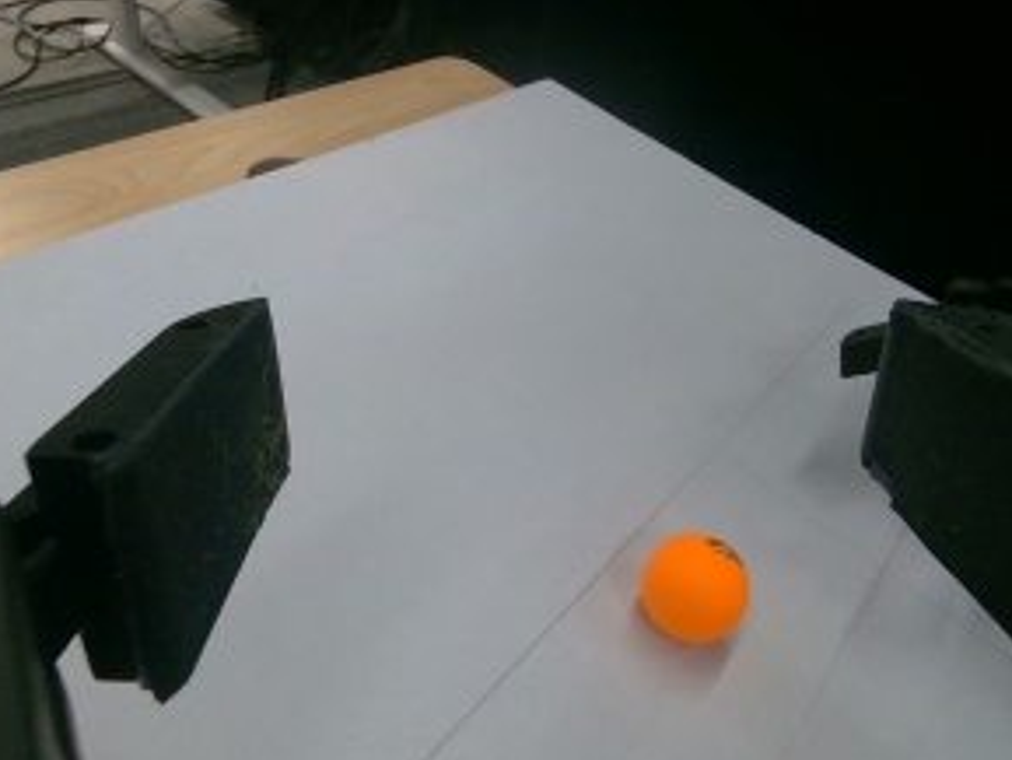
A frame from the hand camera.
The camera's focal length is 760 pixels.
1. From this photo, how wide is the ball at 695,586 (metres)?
0.041 metres
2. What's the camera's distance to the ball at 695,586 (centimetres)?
27.1 centimetres
